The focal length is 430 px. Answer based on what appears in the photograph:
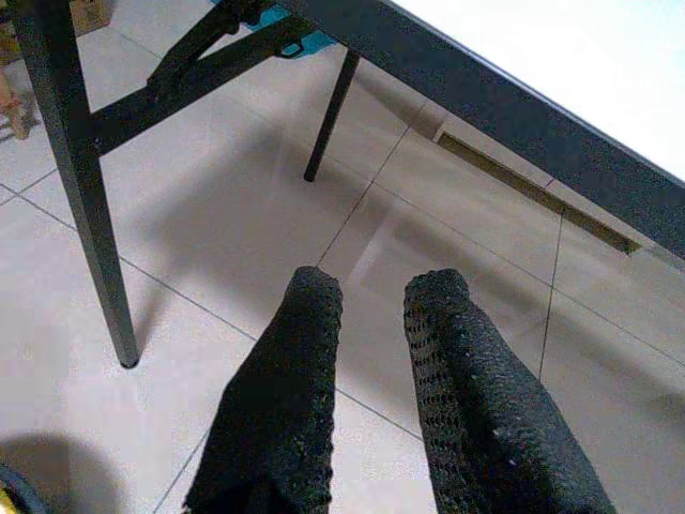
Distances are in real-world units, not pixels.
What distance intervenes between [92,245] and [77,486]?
40.0cm

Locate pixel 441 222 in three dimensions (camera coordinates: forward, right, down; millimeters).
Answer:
(1117, 253, -83)

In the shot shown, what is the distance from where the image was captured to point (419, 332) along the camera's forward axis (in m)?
0.088

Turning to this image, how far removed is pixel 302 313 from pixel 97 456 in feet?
2.432

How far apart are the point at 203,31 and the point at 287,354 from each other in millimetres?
415

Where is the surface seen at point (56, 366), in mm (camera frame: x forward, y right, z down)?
(705, -467, 182)

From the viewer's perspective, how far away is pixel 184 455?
0.684 metres

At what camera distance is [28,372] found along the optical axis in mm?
687

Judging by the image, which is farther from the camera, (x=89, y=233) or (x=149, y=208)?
(x=149, y=208)

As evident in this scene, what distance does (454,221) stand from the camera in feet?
3.722

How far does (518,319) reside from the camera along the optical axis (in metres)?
1.020

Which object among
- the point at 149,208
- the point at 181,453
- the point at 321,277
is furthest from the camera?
the point at 149,208

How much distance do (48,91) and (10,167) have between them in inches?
28.72

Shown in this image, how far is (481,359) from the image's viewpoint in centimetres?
6.6

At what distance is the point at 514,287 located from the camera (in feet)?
3.514

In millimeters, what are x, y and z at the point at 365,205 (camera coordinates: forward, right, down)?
(1081, 55, -123)

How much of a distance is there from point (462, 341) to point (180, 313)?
810 millimetres

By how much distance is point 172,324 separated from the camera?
793 millimetres

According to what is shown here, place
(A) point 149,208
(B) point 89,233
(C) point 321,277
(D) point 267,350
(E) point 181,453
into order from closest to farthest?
(D) point 267,350
(C) point 321,277
(B) point 89,233
(E) point 181,453
(A) point 149,208

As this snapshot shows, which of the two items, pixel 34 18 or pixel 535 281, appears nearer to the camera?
pixel 34 18

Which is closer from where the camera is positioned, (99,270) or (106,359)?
(99,270)

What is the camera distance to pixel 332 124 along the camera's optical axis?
92.4 centimetres

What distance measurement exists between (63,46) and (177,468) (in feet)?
1.988
